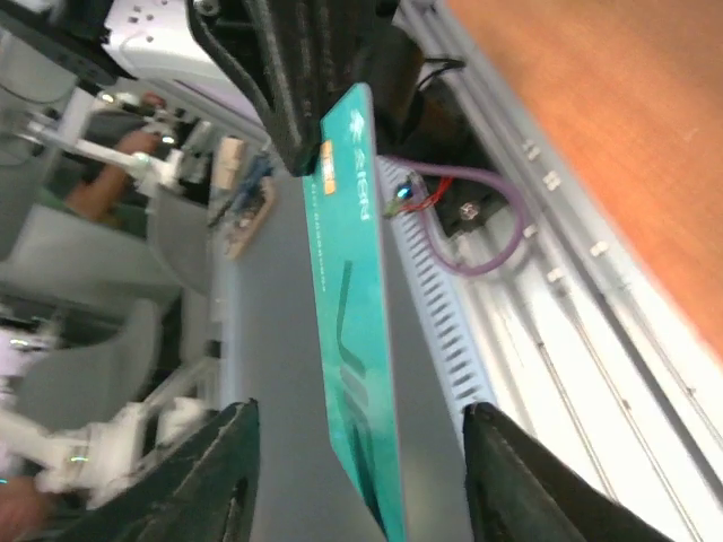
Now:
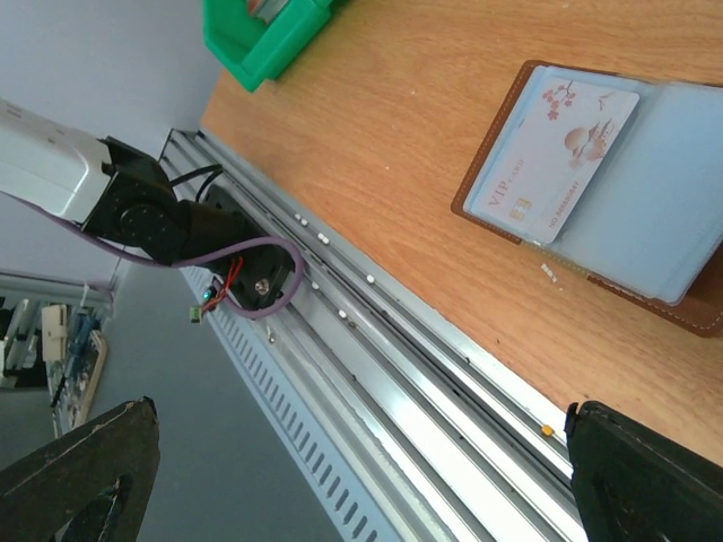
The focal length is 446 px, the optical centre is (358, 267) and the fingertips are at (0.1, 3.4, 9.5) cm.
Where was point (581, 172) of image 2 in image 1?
out of view
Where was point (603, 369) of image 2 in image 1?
out of view
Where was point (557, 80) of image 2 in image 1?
out of view
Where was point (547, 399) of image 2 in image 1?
out of view
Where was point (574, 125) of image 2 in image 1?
out of view
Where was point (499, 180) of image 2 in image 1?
out of view
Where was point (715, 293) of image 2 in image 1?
out of view
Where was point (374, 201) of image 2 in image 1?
[648, 172]
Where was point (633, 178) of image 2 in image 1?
out of view
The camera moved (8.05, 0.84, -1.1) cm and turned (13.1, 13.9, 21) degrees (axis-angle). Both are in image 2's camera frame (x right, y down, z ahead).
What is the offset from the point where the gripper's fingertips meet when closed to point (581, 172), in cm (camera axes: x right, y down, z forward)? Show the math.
Same point in image 1: out of view, so can't triangulate
Estimated depth ≈ 23.1 cm
Right of the camera ≈ 11.7 cm
Down from the camera ≈ -5.0 cm
From the fingertips = (right, down, depth) − fingertips = (11.7, -5.0, 23.1) − (0.1, 3.4, 9.5) = (11.6, -8.4, 13.6) cm
If I closed now, would that point be between the fingertips? no
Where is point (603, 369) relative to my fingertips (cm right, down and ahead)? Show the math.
Same point in image 1: out of view, so can't triangulate
Estimated depth ≈ 21.5 cm
Right of the camera ≈ 12.0 cm
Down from the camera ≈ 5.0 cm
From the fingertips = (right, down, depth) − fingertips = (12.0, 5.0, 21.5) − (0.1, 3.4, 9.5) = (11.9, 1.6, 12.0) cm
If I closed now, would that point be between the fingertips? no
